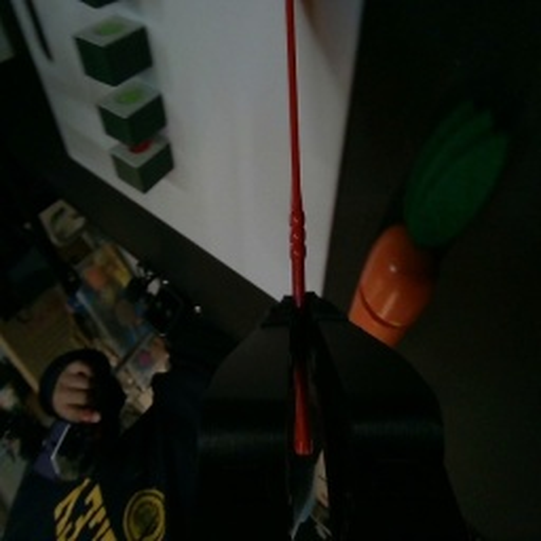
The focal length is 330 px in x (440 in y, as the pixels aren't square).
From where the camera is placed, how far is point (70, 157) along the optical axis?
44.9 centimetres

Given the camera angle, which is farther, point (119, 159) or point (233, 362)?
point (119, 159)

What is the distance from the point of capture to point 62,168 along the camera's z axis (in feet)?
1.60

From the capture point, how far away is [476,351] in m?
0.21

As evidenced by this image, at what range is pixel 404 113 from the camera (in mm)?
164

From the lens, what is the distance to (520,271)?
0.550ft

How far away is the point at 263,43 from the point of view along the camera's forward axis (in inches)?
7.27

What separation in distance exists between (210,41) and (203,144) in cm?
6.6

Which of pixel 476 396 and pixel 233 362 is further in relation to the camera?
pixel 476 396

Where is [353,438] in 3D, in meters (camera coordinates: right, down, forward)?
(0.017, 0.027, 0.071)

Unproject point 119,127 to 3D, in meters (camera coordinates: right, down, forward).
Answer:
(-0.116, -0.081, 0.248)

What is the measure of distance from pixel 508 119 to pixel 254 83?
13.4cm

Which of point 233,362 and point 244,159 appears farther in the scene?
point 244,159

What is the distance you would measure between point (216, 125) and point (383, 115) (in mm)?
124

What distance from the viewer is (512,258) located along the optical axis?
16.7cm

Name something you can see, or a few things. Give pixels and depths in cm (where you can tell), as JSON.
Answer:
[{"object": "toy carrot", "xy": [392, 275], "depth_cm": 18.4}, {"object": "red knife", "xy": [294, 191]}]

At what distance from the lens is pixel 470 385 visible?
0.743ft

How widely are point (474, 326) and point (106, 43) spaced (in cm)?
27.3
